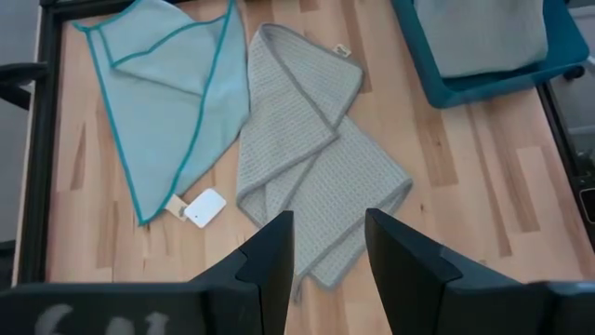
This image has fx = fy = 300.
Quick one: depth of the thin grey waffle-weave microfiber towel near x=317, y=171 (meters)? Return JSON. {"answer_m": 0.421}
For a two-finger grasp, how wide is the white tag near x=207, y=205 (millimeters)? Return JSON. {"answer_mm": 49}
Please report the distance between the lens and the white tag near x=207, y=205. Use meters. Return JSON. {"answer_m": 0.416}
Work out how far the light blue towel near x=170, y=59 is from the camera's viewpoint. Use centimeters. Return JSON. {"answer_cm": 47.2}
